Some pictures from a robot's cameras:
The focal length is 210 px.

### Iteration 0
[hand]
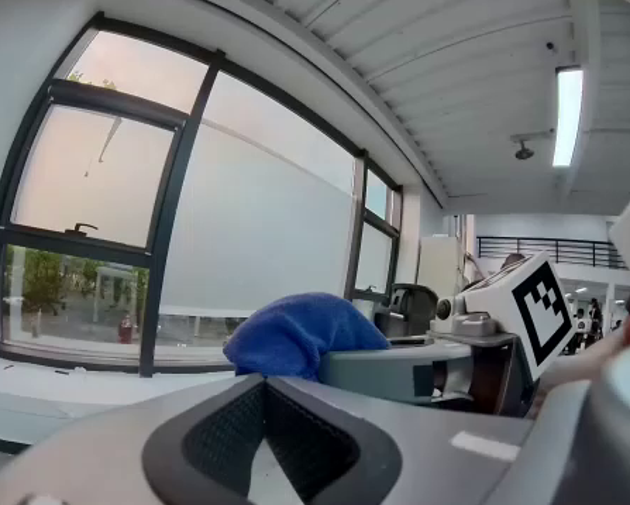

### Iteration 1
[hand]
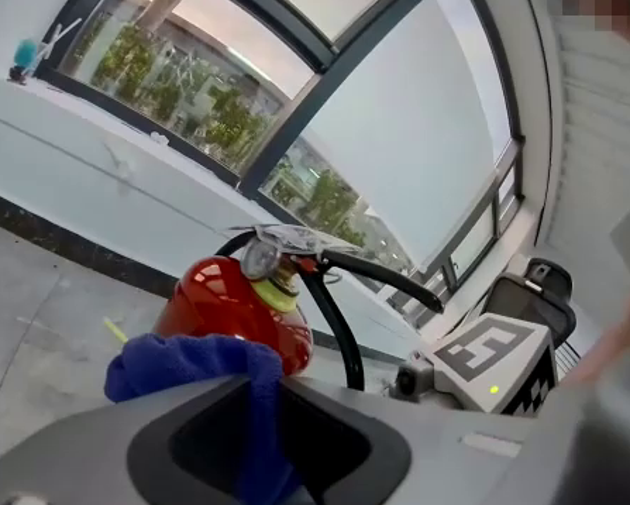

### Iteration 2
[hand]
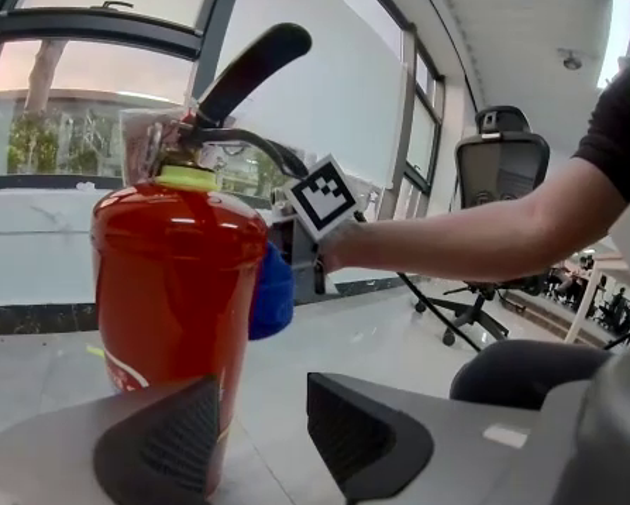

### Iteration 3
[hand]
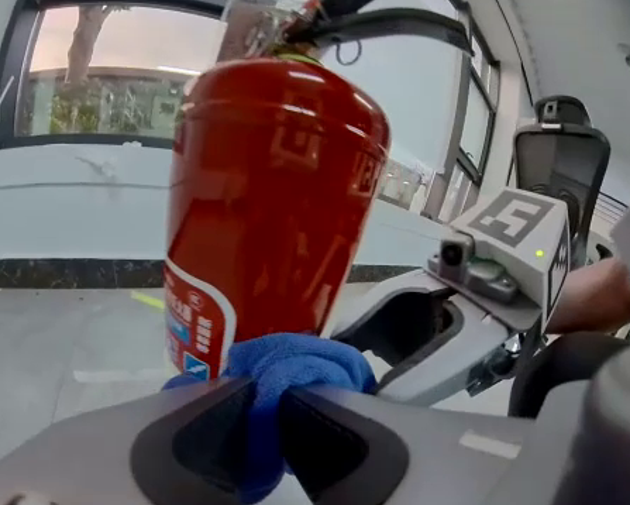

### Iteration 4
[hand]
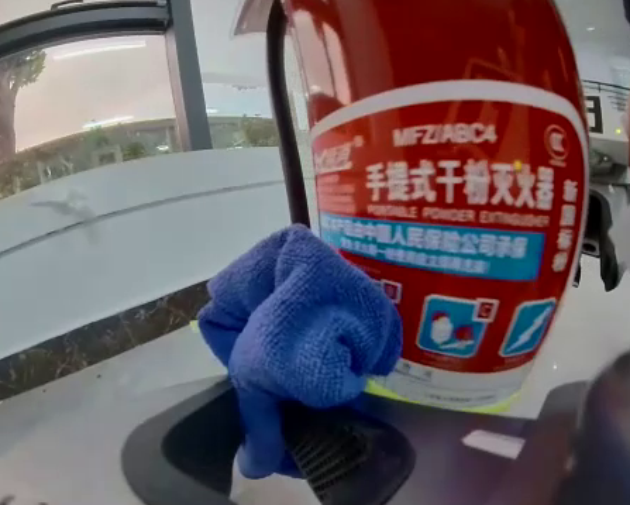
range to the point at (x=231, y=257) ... 0.49 metres.
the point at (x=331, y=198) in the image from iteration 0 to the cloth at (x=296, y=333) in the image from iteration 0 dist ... 2.05 metres.
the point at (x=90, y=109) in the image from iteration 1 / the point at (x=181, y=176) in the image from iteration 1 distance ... 0.42 metres.
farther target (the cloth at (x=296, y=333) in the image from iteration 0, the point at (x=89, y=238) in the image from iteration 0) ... The point at (x=89, y=238) in the image from iteration 0.
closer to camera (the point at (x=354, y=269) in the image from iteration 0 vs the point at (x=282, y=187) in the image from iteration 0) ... The point at (x=282, y=187) in the image from iteration 0.
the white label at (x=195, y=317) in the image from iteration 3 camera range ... 0.10 metres.
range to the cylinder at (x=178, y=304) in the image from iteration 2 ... 0.10 metres.
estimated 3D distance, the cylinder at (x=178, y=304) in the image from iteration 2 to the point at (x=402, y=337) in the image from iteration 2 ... 1.02 metres.
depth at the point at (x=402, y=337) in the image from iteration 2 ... 0.93 metres.
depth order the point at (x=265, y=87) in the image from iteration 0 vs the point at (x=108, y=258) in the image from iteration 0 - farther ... The point at (x=265, y=87) in the image from iteration 0.
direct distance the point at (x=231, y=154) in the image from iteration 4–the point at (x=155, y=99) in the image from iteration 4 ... 0.51 metres.
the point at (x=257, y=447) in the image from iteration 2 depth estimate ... 0.29 metres.
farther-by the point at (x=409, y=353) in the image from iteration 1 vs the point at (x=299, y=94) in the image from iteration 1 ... 1.33 metres.
